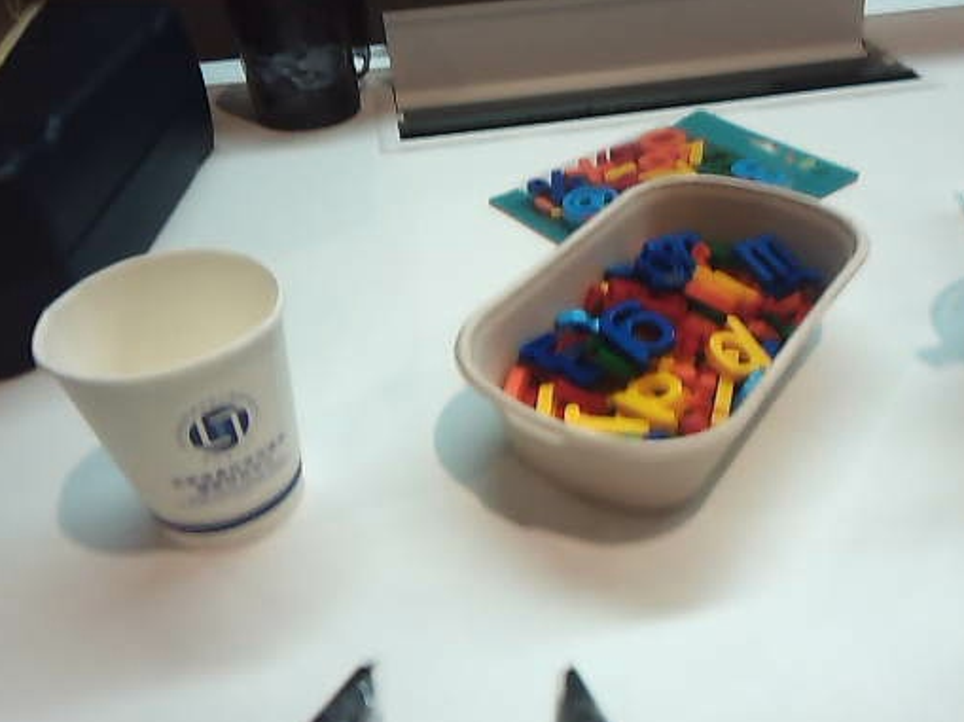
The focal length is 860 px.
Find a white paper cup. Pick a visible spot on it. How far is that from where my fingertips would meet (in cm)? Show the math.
Where the fingertips would meet: at (466, 703), depth ≈ 9.5 cm
White paper cup: at (165, 347), depth ≈ 30.8 cm
Forward = object depth - fingertip depth = 30.8 - 9.5 = 21.3 cm
Right of the fingertips ≈ -12.8 cm
Down from the fingertips ≈ -4.2 cm
Straight-line distance = sqrt(forward^2 + right^2 + down^2) = sqrt(21.3^2 + (-12.8)^2 + (-4.2)^2) = 25.2 cm
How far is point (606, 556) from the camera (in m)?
0.296
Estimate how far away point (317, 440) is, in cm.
34.8
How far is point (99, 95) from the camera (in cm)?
42.5
